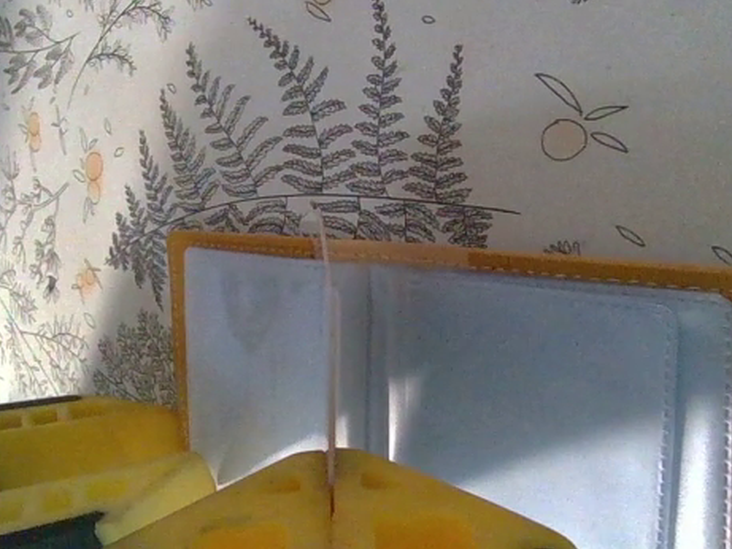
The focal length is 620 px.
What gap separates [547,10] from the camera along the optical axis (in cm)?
11.6

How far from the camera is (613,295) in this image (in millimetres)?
105

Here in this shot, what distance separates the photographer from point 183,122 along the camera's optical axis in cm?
19.0

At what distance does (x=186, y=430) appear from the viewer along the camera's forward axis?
0.19 meters

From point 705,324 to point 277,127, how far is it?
0.11m

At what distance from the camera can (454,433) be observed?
4.98 inches

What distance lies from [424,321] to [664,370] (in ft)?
0.15

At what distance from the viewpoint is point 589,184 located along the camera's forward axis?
0.12 m

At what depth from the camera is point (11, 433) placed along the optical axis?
0.18 meters

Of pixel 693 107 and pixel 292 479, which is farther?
pixel 693 107

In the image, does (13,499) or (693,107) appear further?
(13,499)

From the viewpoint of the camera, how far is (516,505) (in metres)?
0.12

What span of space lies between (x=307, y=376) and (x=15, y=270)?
207mm

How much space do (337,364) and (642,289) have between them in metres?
0.07

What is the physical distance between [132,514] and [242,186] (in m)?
0.09

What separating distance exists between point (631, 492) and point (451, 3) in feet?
0.32

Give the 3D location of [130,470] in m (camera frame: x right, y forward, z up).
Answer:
(-0.060, 0.156, -0.050)

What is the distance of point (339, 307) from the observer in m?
0.14

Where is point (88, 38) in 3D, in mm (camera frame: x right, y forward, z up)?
(-106, 225, 90)

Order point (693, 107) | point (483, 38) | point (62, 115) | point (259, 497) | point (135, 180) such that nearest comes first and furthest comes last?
1. point (259, 497)
2. point (693, 107)
3. point (483, 38)
4. point (135, 180)
5. point (62, 115)

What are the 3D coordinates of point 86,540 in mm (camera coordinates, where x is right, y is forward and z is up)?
(-60, 131, -57)

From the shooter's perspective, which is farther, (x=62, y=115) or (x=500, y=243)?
(x=62, y=115)

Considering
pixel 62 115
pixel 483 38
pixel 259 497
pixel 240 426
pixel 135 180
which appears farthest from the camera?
pixel 62 115
